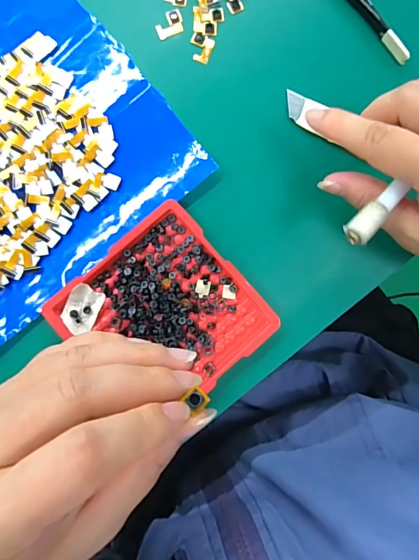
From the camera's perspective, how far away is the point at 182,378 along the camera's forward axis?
0.519 ft

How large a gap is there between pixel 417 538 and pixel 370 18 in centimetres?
28.2

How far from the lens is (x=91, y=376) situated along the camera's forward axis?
143mm

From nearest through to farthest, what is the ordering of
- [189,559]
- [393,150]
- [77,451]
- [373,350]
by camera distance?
[77,451] < [393,150] < [189,559] < [373,350]

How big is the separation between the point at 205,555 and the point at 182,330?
4.41 inches

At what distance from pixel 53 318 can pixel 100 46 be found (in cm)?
16.7

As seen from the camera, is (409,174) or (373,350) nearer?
(409,174)

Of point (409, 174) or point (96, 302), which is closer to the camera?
point (409, 174)

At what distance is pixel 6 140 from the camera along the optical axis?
23.9 centimetres

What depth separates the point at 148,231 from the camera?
0.780 ft

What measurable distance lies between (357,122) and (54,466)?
0.564 ft

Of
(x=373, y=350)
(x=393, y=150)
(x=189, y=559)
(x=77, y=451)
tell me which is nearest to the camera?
(x=77, y=451)

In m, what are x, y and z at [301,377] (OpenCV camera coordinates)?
(0.077, 0.079, 0.332)

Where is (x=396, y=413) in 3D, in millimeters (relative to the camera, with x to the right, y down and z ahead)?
(134, 93, 284)

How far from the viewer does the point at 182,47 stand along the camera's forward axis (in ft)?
0.768

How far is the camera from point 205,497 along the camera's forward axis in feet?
0.905

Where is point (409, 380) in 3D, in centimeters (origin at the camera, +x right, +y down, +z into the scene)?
(17.3, 8.4, 33.8)

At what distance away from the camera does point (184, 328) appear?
0.783ft

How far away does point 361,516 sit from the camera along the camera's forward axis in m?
0.205

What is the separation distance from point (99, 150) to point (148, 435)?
17.2cm

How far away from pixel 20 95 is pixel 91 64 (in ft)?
0.155

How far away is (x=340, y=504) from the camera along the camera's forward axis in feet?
0.708
